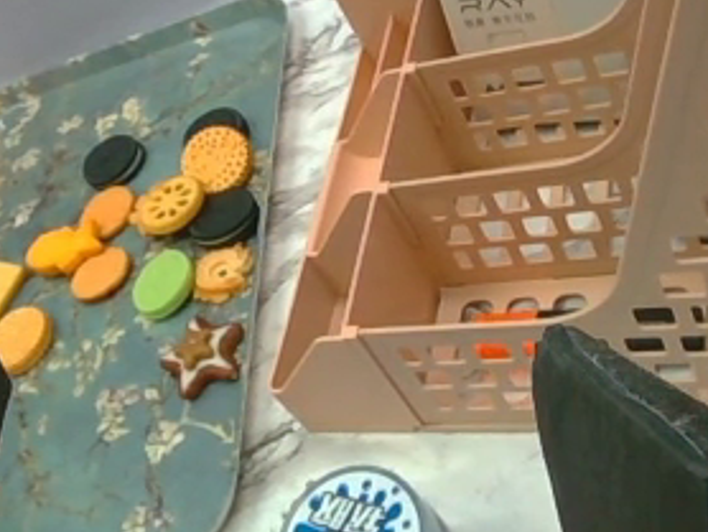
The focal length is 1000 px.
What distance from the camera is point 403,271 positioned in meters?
0.490

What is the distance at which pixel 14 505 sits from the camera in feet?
1.848

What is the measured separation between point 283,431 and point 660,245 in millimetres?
252

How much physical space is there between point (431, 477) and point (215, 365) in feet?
0.467

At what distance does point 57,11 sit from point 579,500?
74.8 centimetres

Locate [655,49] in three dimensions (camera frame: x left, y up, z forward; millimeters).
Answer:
(-111, 80, 371)

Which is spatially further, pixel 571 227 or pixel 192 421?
pixel 192 421

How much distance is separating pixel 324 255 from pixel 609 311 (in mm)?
189

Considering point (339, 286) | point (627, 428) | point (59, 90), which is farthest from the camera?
point (59, 90)

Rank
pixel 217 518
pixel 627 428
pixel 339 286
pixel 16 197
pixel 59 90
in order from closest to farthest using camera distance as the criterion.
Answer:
pixel 627 428
pixel 217 518
pixel 339 286
pixel 16 197
pixel 59 90

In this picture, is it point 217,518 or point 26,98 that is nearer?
point 217,518

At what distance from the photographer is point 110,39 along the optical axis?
81.3 centimetres

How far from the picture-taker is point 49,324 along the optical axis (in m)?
0.628

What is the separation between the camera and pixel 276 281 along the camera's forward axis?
23.08 inches

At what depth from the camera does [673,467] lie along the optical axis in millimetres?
95

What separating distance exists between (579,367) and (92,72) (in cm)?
74.0

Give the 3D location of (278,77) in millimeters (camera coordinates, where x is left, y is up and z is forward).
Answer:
(53, 132, 694)

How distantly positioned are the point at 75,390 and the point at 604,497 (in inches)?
20.43

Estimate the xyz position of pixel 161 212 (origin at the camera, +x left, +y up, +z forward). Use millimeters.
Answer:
(121, 34, 623)

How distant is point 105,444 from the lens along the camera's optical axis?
0.560 metres

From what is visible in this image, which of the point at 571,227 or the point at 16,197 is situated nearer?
the point at 571,227

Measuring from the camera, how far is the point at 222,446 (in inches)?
20.80

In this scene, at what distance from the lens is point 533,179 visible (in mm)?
445
